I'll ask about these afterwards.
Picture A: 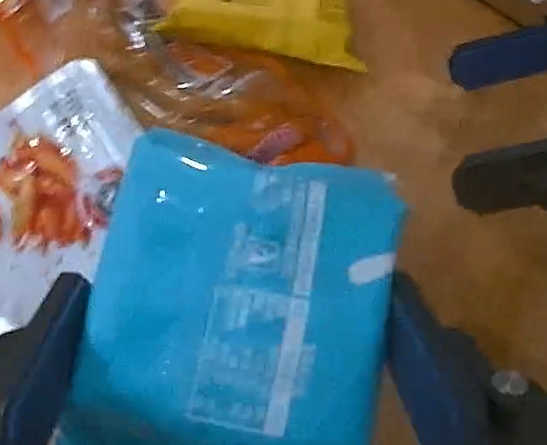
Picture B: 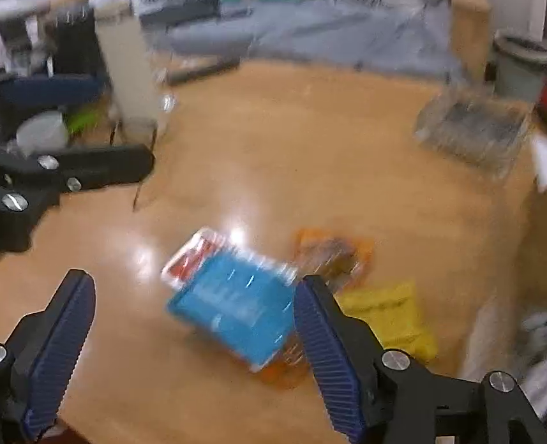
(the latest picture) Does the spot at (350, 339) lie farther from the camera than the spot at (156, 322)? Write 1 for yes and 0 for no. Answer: 0
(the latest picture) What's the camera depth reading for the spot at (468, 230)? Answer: roughly 398 mm
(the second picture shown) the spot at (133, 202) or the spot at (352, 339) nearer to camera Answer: the spot at (352, 339)
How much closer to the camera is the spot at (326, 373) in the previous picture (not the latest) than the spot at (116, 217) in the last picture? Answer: 339 mm
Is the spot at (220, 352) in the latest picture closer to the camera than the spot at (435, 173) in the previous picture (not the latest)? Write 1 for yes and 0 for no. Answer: 0
